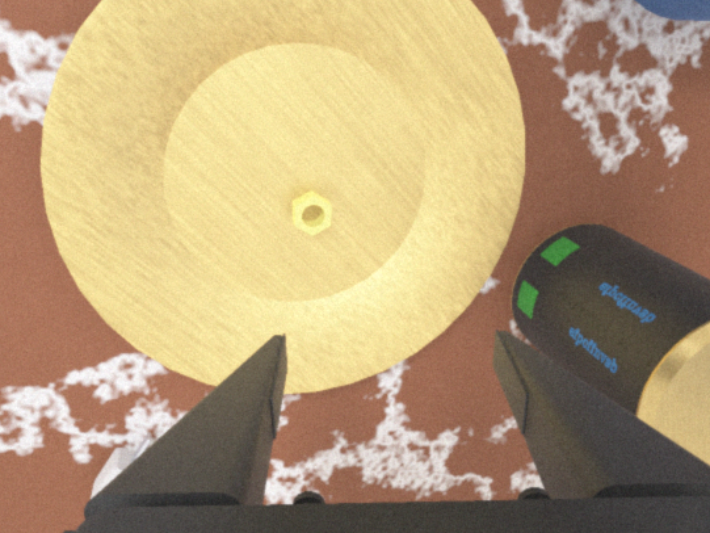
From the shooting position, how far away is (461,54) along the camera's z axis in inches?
9.94

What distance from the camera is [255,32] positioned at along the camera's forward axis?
23.6cm

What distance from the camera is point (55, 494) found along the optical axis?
303 mm

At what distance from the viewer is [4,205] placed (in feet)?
0.805

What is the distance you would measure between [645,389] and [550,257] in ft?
0.291

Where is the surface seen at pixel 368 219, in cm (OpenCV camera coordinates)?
(0.6, -2.2, 28.1)

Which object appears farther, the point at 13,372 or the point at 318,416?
the point at 318,416

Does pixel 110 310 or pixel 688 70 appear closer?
pixel 110 310

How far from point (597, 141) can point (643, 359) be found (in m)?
0.122

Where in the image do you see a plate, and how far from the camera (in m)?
[269,122], 0.254 m

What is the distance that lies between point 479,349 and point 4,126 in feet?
0.815

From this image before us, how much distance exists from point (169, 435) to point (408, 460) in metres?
0.258

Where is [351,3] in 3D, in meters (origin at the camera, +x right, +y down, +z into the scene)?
(-0.002, -0.104, 0.237)

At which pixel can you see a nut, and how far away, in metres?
(316, 223), 0.270 metres

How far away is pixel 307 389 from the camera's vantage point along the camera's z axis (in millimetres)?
295

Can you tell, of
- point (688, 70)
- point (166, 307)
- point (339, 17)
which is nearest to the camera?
point (339, 17)

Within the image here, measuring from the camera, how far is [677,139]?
309 millimetres

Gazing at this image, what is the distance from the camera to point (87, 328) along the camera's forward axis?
27.4 centimetres

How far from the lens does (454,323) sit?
0.320 meters

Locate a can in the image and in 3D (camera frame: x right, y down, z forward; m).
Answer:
(652, 339), at (0.112, 0.027, 0.227)
